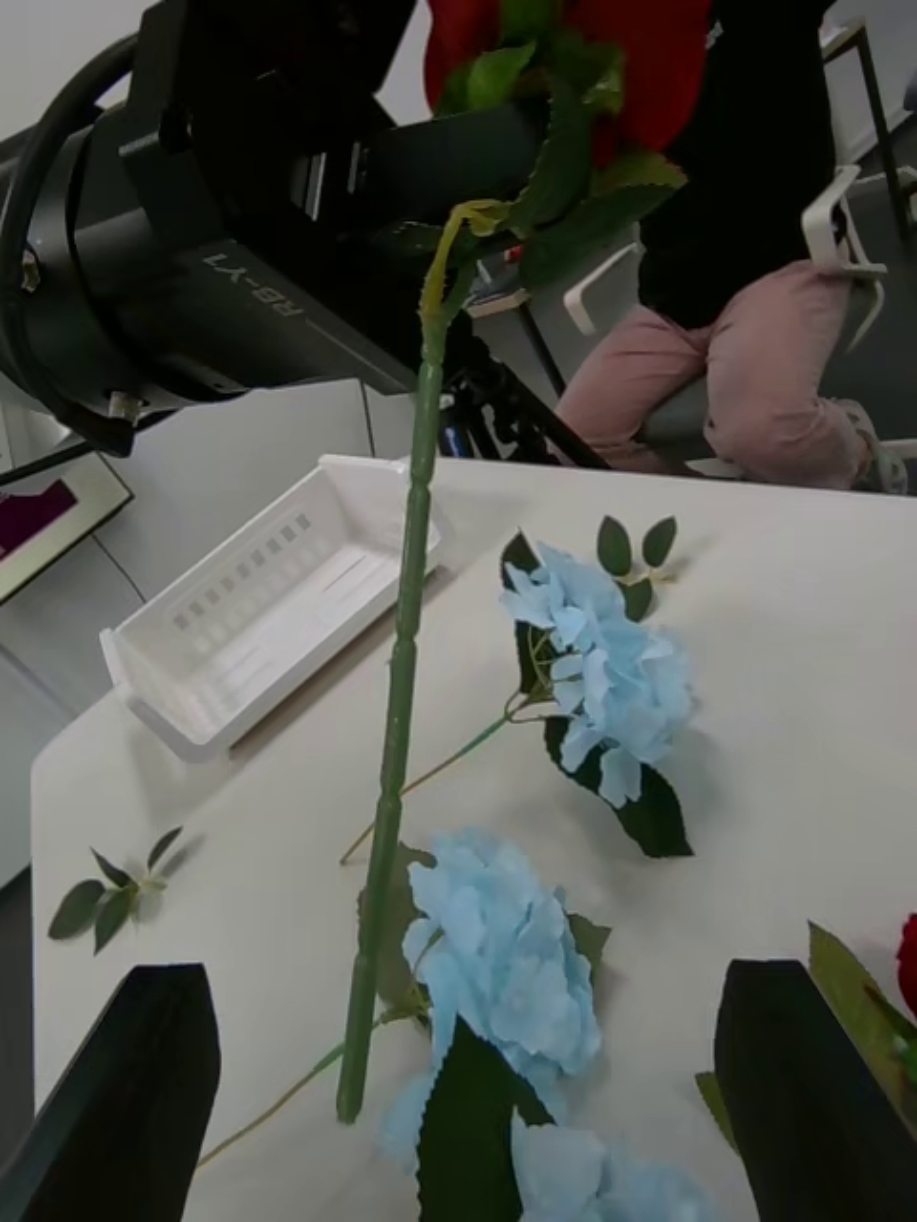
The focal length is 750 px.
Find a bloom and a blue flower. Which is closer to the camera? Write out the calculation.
Bloom: at (488, 940), depth ≈ 33.1 cm
Blue flower: at (616, 684), depth ≈ 39.9 cm
Compare the depths: 33.1 < 39.9
Answer: bloom
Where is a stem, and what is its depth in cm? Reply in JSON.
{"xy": [478, 739], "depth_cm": 56.6}
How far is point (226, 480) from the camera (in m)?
2.453
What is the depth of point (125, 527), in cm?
233.8
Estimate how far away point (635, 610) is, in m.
0.585
